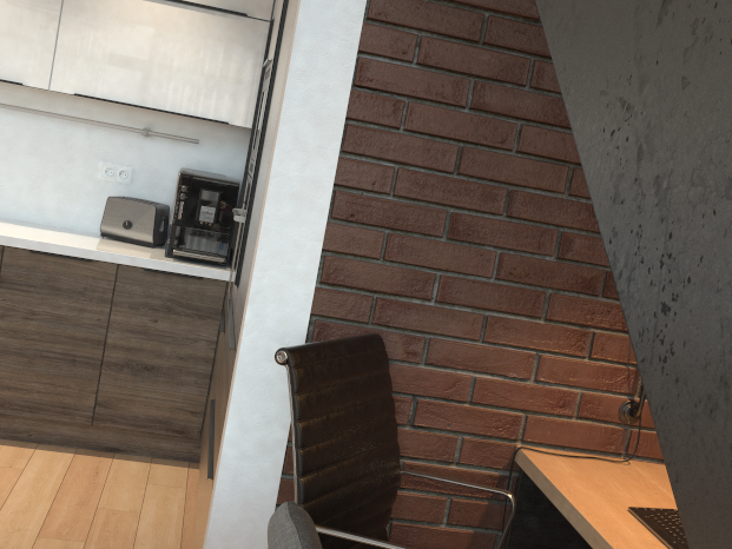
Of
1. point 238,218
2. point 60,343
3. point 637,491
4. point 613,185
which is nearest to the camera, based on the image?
point 613,185

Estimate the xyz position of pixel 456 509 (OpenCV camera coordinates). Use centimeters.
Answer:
(24, 62, 276)

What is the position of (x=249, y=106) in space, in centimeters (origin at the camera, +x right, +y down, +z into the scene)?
(-51, -74, 459)

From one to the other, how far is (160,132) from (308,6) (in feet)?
8.10

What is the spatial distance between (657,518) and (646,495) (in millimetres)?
217

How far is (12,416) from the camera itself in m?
4.42

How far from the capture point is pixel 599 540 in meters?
2.15

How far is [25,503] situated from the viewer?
12.4 feet

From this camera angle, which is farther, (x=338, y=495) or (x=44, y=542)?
(x=44, y=542)

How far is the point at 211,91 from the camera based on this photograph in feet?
15.0

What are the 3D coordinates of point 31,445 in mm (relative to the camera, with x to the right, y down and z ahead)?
(-1380, 708, 4403)

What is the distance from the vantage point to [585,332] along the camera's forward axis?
2749mm

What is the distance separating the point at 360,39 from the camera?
2.56 meters

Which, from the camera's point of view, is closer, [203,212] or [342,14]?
[342,14]

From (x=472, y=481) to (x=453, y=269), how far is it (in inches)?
22.4

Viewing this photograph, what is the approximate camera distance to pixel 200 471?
12.8 ft

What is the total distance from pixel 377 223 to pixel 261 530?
84 cm

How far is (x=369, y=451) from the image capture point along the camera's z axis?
8.19 ft

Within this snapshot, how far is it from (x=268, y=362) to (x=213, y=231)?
1951 mm

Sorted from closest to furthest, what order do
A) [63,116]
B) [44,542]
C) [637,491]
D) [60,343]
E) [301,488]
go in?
[301,488]
[637,491]
[44,542]
[60,343]
[63,116]

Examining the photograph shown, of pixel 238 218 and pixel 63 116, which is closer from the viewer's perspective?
pixel 238 218

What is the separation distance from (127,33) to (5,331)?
1.35 metres

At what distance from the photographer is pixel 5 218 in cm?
482
